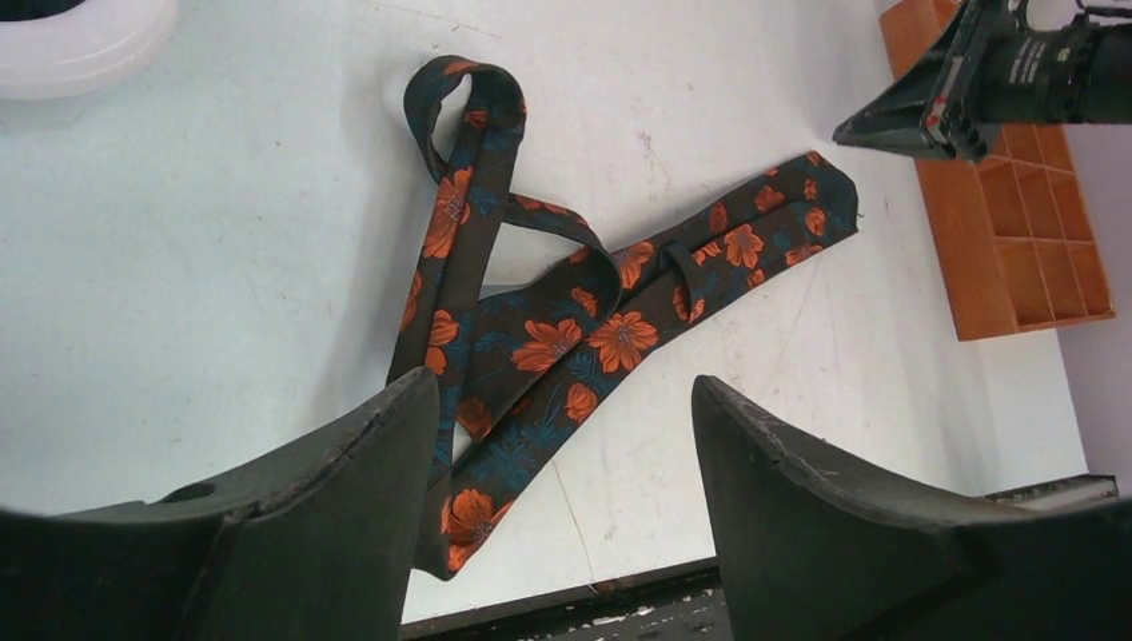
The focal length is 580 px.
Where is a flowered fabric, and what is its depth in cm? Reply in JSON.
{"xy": [531, 350], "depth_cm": 27.9}
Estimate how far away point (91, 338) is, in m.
0.21
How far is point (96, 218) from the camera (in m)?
0.22
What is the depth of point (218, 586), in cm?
5.8
